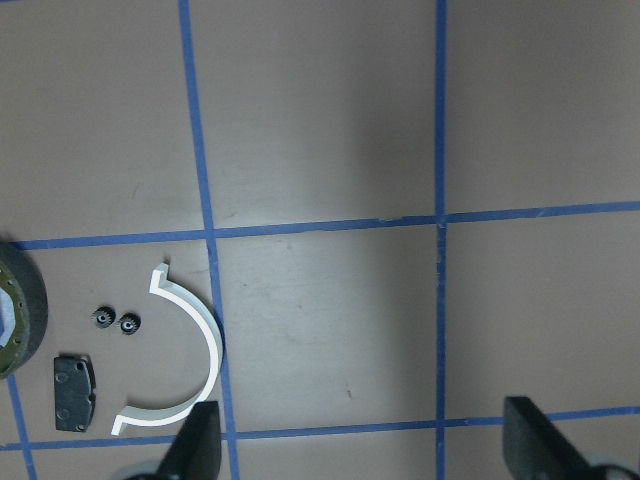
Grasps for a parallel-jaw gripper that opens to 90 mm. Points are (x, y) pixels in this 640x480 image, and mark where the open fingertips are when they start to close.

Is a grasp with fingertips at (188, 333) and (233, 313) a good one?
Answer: Yes

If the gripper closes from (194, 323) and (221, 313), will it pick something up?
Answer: Yes

